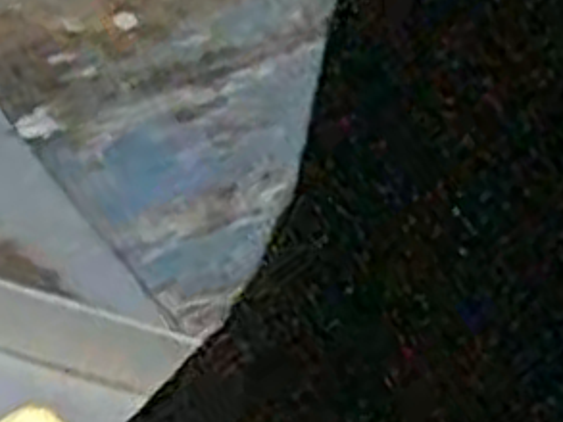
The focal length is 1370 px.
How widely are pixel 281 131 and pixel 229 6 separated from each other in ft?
0.658

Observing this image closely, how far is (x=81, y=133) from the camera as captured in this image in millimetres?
1522

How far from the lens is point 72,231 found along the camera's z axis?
5.094ft

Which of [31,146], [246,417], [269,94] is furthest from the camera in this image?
[269,94]

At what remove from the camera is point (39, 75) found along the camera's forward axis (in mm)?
1454

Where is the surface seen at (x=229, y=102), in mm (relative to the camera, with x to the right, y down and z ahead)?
(-62, -130, 1647)

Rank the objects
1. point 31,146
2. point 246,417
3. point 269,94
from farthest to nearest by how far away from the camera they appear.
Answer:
1. point 269,94
2. point 31,146
3. point 246,417

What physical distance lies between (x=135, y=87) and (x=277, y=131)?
0.745ft

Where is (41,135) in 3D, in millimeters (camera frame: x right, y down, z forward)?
(-261, -83, 1487)

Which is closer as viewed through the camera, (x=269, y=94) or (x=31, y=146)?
(x=31, y=146)

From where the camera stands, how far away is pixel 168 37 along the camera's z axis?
1550 millimetres

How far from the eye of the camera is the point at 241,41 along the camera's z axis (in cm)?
161.9

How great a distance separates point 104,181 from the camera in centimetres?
156.2

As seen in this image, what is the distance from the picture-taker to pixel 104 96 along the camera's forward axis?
1.524 metres

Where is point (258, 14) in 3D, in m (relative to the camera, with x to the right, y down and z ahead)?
(-0.027, -0.230, 1.609)

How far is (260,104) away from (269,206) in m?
0.136

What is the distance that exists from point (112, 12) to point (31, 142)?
16.6cm

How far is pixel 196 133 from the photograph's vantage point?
1633 mm

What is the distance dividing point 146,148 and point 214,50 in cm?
13.8

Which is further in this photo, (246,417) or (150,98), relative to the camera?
(150,98)

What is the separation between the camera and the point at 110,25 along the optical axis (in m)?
1.492

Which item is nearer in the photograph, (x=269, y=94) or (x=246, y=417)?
(x=246, y=417)

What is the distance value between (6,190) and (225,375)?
1072 millimetres
